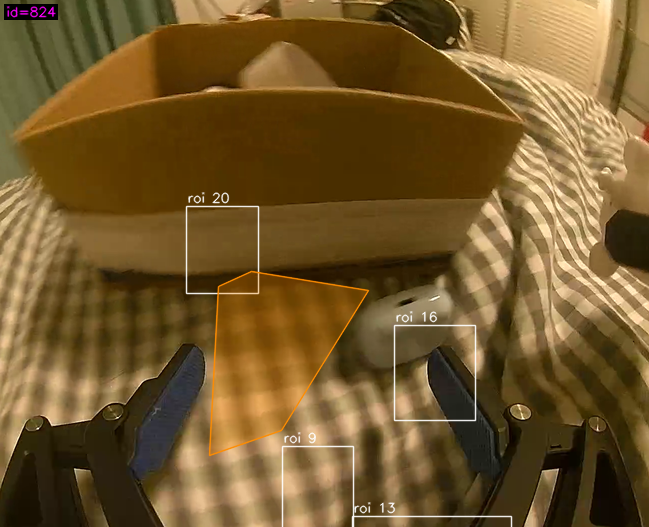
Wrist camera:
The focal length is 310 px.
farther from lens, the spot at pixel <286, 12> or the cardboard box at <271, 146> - the spot at pixel <286, 12>
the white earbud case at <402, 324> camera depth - 13.0 centimetres
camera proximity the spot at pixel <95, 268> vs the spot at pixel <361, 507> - the spot at pixel <361, 507>
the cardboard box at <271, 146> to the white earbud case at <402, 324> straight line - 8.9 centimetres
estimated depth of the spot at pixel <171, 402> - 8.0 centimetres
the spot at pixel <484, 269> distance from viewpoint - 15.6 centimetres
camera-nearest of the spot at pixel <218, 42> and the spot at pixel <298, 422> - the spot at pixel <298, 422>
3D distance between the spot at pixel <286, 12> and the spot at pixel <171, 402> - 188.5 centimetres
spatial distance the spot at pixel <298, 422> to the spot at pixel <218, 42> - 27.3 centimetres
